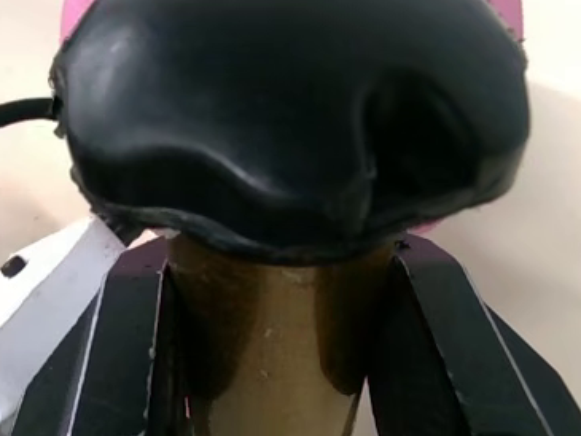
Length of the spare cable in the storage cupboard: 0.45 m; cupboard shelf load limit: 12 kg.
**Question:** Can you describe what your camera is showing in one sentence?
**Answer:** A close-up of a shiny, dented black object with pink showing behind it, above a brownish cylinder-like part flanked by dark gripper-like pieces, against a pale background.

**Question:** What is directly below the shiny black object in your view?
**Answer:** A brownish, cylinder-like part.

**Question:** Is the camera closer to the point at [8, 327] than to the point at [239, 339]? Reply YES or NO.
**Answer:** NO

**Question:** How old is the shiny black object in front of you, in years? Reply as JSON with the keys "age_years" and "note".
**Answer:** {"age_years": null, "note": "The object's age can't be told from the photo."}

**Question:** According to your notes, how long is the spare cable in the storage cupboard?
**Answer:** The spare cable is 0.45 m long.

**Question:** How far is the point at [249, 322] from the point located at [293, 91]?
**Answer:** ~0.028 m

